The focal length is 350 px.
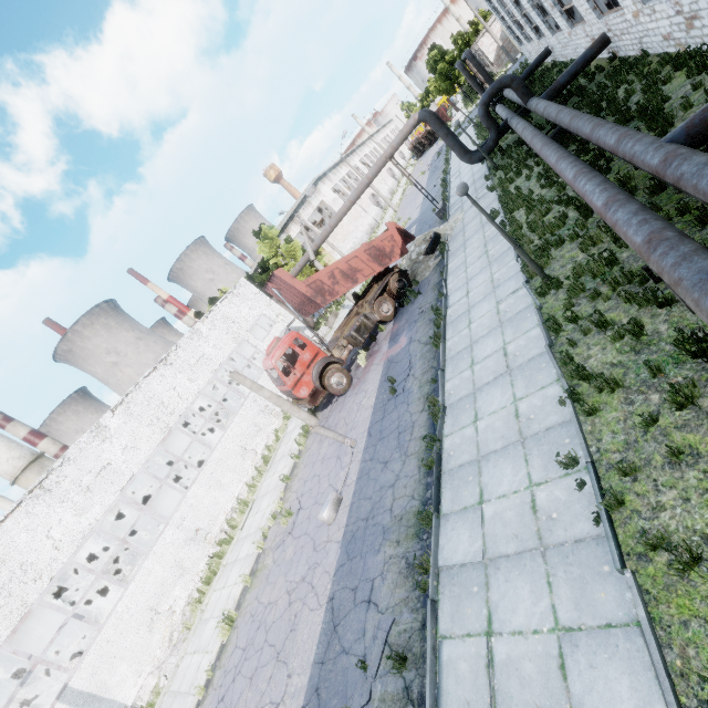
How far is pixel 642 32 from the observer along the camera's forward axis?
12.4m

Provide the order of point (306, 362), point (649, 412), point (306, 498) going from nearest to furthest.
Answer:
point (649, 412) → point (306, 498) → point (306, 362)

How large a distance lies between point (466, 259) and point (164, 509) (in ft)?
83.1

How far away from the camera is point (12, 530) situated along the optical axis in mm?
12930

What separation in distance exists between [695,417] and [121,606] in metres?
18.5

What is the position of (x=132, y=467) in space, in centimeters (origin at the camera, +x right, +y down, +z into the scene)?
(-1022, 523, 1631)

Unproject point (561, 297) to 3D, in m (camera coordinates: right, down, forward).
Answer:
(4.57, -1.26, 7.80)

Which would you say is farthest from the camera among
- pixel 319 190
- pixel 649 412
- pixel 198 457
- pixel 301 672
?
pixel 319 190

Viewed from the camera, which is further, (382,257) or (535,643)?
(382,257)

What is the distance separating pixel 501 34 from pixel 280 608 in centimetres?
6350

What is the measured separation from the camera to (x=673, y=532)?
13.4 ft

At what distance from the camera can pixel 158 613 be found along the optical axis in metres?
14.2

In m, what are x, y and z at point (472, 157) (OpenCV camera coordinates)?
(6.78, -11.20, 20.19)

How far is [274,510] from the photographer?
1440cm

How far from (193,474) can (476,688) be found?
76.6 feet

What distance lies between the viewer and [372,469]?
10359 millimetres

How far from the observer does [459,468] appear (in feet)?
24.8

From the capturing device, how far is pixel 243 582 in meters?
12.0

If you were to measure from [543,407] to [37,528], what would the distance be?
17.8 metres

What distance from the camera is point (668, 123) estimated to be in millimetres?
9070

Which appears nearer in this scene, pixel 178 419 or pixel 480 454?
pixel 480 454

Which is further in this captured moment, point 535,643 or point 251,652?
point 251,652

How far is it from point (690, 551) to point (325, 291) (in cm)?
1419
